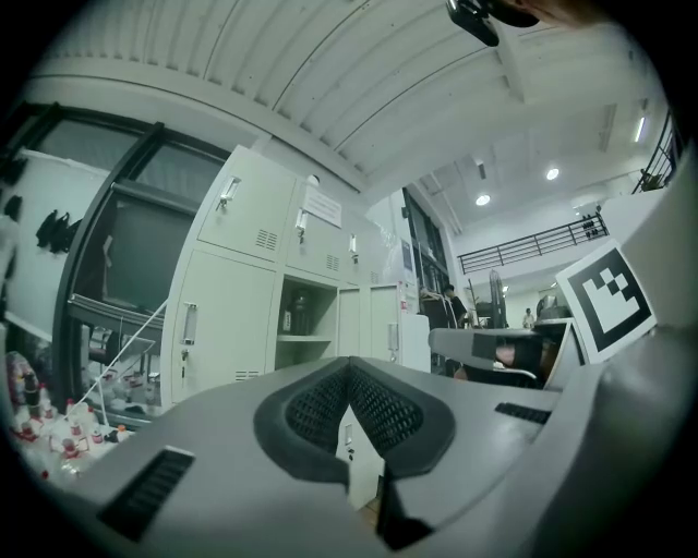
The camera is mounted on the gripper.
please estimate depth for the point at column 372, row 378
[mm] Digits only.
83

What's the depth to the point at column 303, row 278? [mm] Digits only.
626

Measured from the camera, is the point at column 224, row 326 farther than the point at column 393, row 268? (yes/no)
No

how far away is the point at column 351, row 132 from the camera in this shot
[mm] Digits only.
1486

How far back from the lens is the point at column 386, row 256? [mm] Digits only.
1132

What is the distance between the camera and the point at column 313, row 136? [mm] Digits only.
1513

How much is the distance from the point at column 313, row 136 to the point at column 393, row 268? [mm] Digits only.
1733

